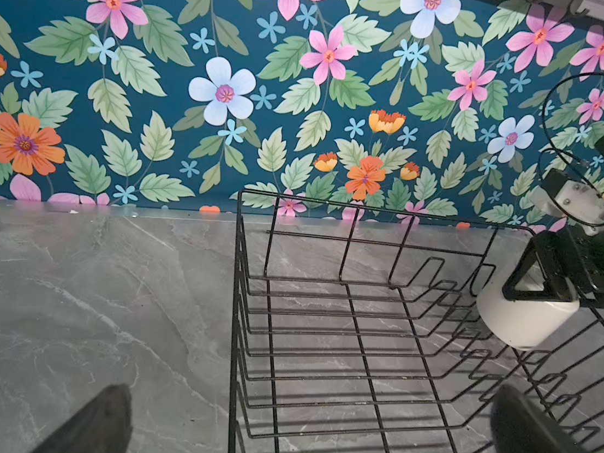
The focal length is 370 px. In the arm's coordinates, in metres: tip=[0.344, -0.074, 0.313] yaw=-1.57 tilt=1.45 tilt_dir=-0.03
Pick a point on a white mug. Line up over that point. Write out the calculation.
White mug: pixel (525, 320)
Where the gripper would land: below the picture
Offset right in the picture ≈ 0.298 m
Offset up in the picture ≈ 0.220 m
Picture right, in the arm's axes = (cos(yaw), sin(yaw)) = (cos(-1.57), sin(-1.57)) = (0.001, -1.000)
Picture up, in the arm's axes = (-sin(yaw), cos(yaw)) = (1.000, 0.001)
Move = offset right · picture right + offset up · picture up = 0.298 · (0.001, -1.000) + 0.220 · (1.000, 0.001) = (0.220, -0.298) m
Goal = tip + move = (0.344, -0.074) + (0.220, -0.298) = (0.564, -0.372) m
Length of the move = √(0.220² + (-0.298)²) = 0.370 m
Lined up before moving (within 0.02 m)? 0.370 ≥ 0.02, so no
